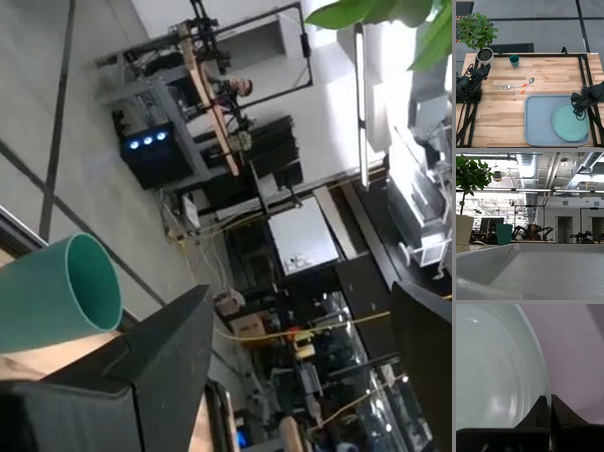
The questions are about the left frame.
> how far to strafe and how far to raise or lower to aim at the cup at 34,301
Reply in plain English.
Along its own axes, the gripper should go toward the cup at 34,301 by 16.8 cm left and 8.5 cm down.
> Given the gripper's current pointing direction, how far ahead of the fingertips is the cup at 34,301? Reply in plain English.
The axial distance from the jaws to the cup at 34,301 is 14.6 cm.
